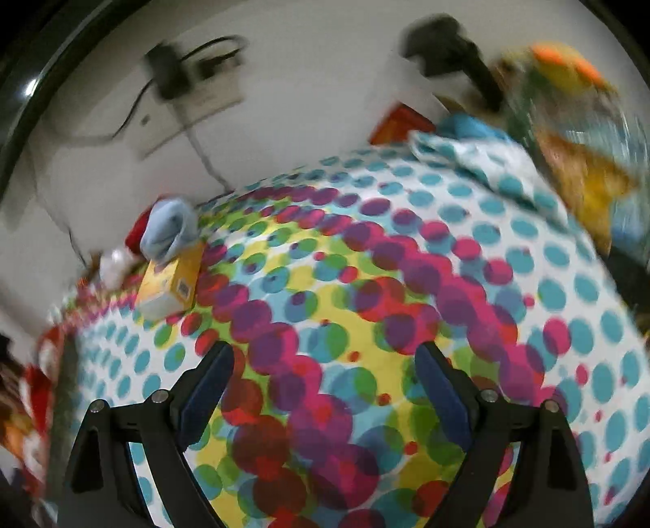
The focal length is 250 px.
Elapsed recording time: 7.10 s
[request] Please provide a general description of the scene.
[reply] A black two-fingered gripper is positioned above a surface covered with a brightly coloured, dotted cloth. Assorted items lie around the edges, including a small yellow box and a bundle of plastic packaging. A pale wall with a socket and dark cables is visible behind the surface.
[request] Distance to point (x=200, y=112) exceeds distance to point (x=385, y=338) by how much?
[reply] 94 mm.
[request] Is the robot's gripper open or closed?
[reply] Open
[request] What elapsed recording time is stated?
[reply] 7.10 s
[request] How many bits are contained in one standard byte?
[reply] Eight bits
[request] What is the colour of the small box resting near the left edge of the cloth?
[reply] The small box is predominantly yellow.
[request] How far is point (x=269, y=124) from me, looking through this camera?
[reply] 259 mm.
[request] Checking: how far is the blue sock at pixel (x=168, y=231) from my camera right now?
[reply] 187 mm.
